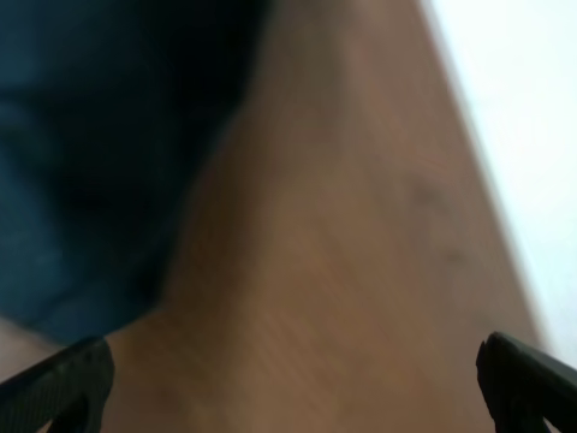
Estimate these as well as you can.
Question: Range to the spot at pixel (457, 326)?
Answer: 16.7 in

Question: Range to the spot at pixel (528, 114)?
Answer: 13.0 in

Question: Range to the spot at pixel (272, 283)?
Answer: 10.9 in

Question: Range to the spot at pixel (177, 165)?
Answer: 7.3 in

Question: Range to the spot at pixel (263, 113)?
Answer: 10.0 in

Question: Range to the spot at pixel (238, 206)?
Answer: 10.0 in

